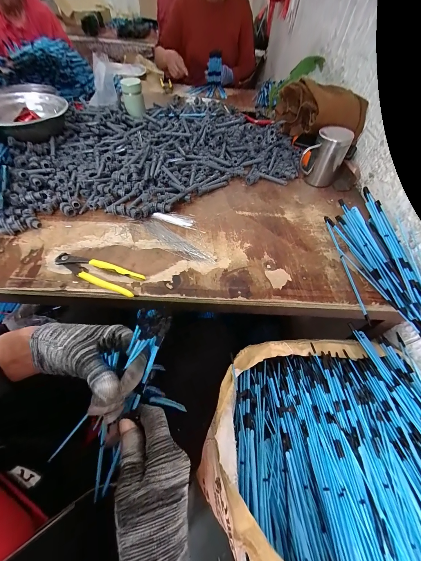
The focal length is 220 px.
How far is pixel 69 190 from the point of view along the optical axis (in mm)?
521

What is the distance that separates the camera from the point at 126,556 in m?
0.18

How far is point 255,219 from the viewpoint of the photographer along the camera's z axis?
1.732 ft

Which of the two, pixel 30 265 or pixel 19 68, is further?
pixel 19 68

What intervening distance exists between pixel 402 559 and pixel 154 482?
32.2cm

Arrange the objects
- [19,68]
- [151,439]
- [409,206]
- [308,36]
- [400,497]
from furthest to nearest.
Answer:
[308,36], [19,68], [409,206], [400,497], [151,439]

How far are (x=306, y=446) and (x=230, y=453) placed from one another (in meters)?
0.12

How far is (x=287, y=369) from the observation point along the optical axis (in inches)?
16.17

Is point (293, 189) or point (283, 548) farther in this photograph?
point (293, 189)

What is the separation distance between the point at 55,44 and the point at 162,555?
143.8 centimetres

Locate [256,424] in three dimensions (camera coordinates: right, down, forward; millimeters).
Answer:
(76, 239, 371)

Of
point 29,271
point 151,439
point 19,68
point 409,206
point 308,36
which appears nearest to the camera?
point 151,439

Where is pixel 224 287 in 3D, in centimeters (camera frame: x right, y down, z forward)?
(2.5, 1.3, 40.7)

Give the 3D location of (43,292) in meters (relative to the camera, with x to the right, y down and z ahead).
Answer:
(-0.290, 0.021, 0.388)

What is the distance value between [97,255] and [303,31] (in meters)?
1.43

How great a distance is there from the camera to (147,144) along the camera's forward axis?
2.018 feet

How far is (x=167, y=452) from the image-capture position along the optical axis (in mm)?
211

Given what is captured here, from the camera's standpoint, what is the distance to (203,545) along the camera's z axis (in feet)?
2.50

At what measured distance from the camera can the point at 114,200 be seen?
523 mm

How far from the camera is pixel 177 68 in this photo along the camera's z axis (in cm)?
101.9

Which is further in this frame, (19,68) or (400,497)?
(19,68)

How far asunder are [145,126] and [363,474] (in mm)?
968

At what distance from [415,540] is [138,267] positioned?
0.54m
